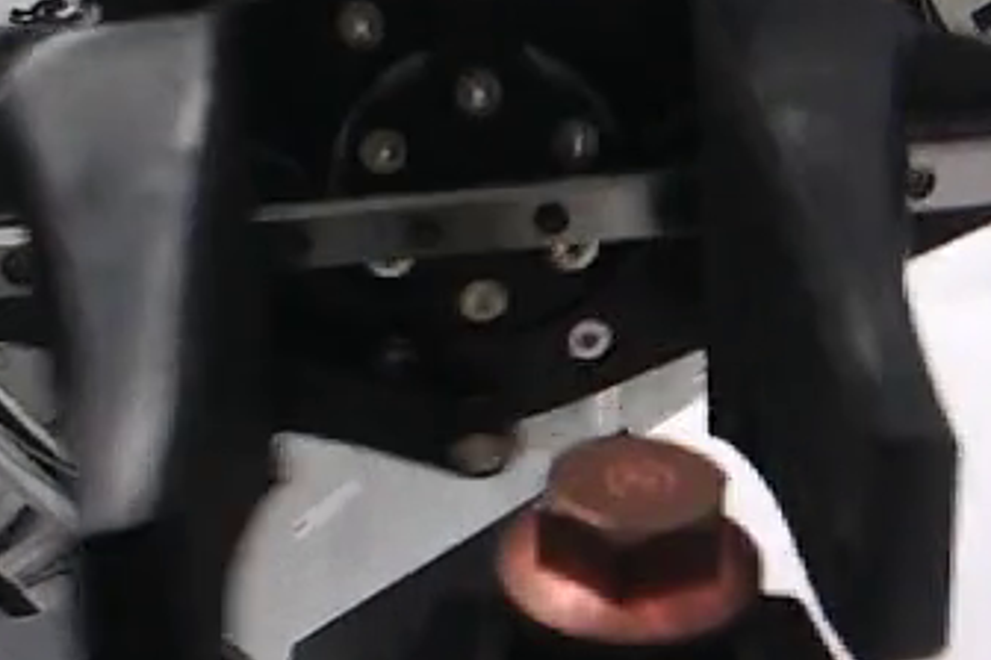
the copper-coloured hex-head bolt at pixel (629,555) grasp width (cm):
1.9
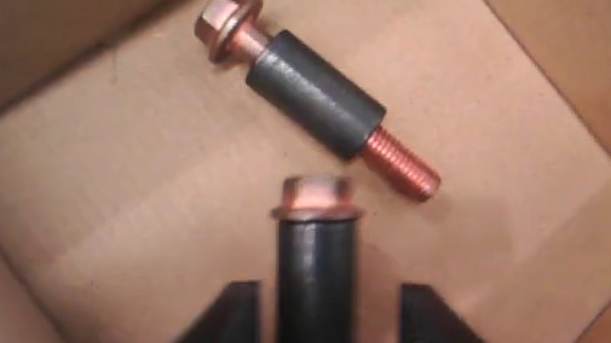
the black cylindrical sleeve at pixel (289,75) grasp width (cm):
1.6
